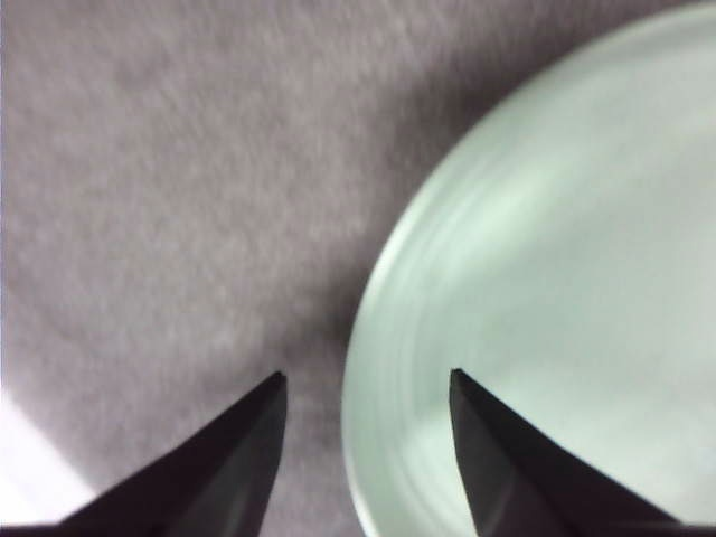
**Question:** In three-dimensional space, how far apart are pixel (351, 69) and pixel (369, 480)?
**Answer:** 109 mm

**Question:** Is pixel (320, 413) or is pixel (289, 170) the farther one from the camera?
**Answer:** pixel (320, 413)

**Question:** Tell me how far into the scene pixel (102, 286) sits, measured from the camera.
**Answer:** 136 mm

**Question:** Calculate the distance from pixel (58, 153) to pixel (320, 413).
**Answer:** 100 mm

**Question:** From the camera, how far is pixel (351, 69)?
**Answer:** 129 mm

